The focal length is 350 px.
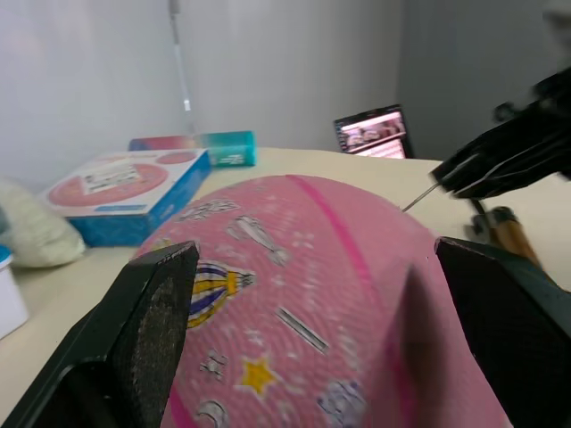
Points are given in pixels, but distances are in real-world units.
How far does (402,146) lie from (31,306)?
1119 mm

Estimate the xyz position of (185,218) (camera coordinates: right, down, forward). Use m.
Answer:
(-0.037, 0.001, 0.127)

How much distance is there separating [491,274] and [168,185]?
17.43 inches

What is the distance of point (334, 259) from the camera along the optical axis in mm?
100

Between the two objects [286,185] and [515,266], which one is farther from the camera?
[286,185]

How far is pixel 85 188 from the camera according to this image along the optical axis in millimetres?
479

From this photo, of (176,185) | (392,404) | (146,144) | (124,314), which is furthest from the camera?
(146,144)

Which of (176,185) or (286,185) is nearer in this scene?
(286,185)

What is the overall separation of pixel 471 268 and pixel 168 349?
0.239ft

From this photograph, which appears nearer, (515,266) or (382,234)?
(515,266)

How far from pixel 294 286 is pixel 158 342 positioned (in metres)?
0.037

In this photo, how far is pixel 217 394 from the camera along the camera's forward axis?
0.083 metres

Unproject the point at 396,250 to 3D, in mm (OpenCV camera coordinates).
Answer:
(33, 11, 103)

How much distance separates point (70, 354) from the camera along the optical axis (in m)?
0.056

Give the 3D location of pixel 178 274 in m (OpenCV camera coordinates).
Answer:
(-0.026, 0.015, 0.085)

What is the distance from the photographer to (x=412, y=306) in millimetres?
93

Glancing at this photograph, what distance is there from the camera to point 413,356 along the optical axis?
0.088 meters

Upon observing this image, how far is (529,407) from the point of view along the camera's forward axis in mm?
65

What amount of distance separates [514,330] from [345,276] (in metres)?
0.041

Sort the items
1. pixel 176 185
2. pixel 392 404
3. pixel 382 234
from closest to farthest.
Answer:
pixel 392 404 → pixel 382 234 → pixel 176 185

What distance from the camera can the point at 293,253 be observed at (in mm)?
101

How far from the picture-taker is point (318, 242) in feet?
0.334

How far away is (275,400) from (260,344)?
0.013m
